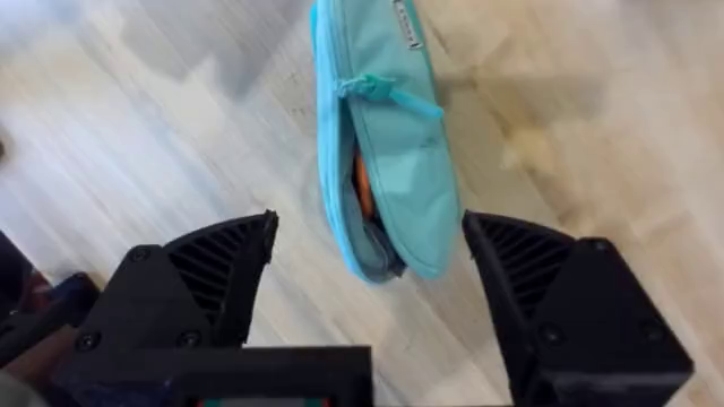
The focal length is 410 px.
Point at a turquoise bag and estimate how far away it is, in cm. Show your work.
Location: (385, 148)
Edges: (317, 147), (444, 129)
Size in the image = √((444 − 317)² + (147 − 129)²) = 128 px
Real size ≈ 9.3 cm
Depth = focal length × real size ÷ size in the image = 410 × 9.3 ÷ 128 = 29.8 cm
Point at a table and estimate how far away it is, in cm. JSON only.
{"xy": [137, 126], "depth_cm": 37.6}
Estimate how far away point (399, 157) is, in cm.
29.2
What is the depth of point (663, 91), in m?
0.325
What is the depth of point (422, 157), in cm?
30.1
